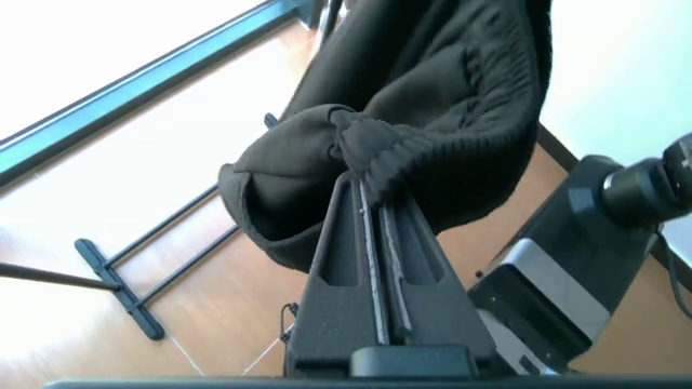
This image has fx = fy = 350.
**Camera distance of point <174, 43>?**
It's about 139.8 centimetres away.

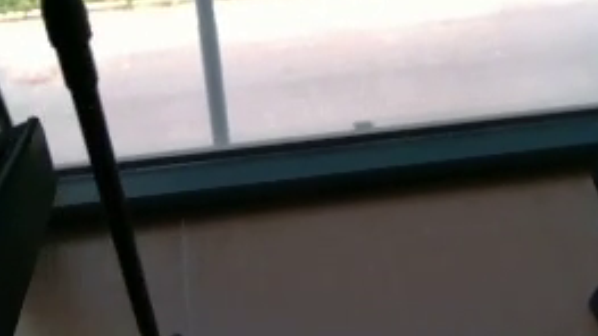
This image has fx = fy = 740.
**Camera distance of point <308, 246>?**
It's about 114.3 centimetres away.

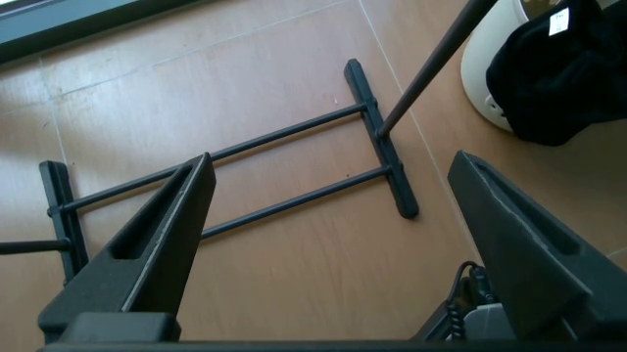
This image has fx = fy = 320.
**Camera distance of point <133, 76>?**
It's about 81.6 centimetres away.

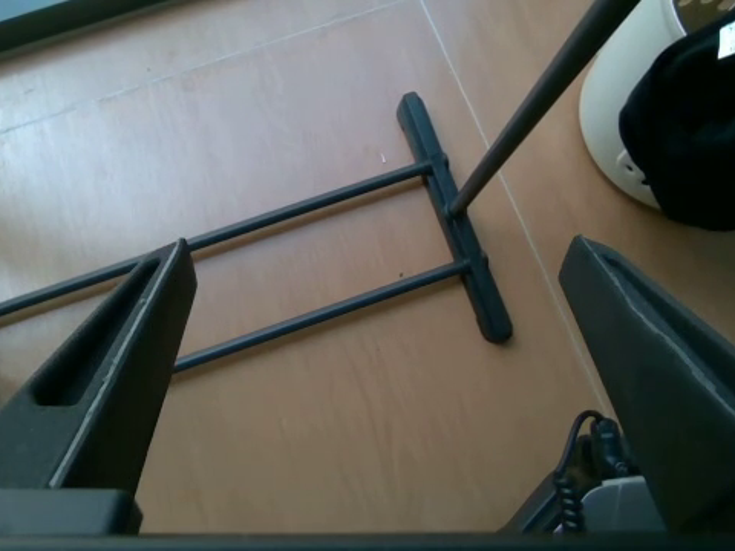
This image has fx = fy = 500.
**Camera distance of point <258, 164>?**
It's about 78.6 centimetres away.

